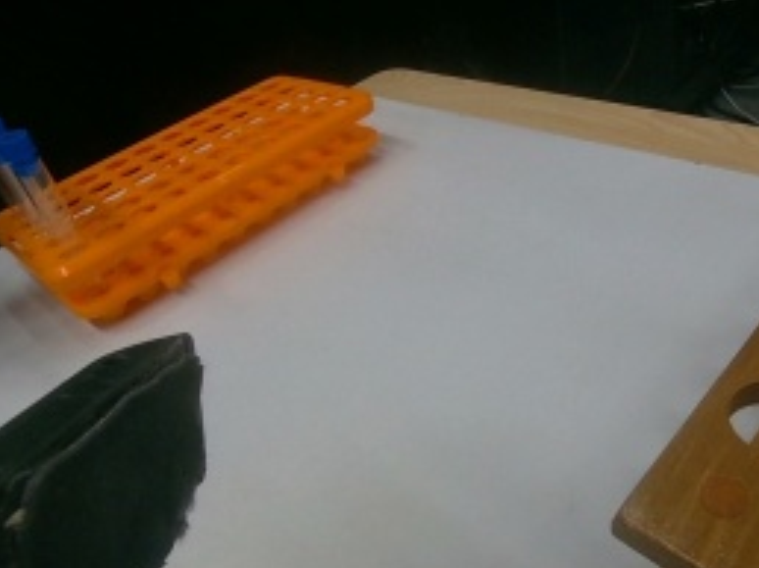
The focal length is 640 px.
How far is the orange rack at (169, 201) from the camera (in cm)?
40.2
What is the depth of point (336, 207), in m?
0.437
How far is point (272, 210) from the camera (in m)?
0.426
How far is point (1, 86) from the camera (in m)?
0.679
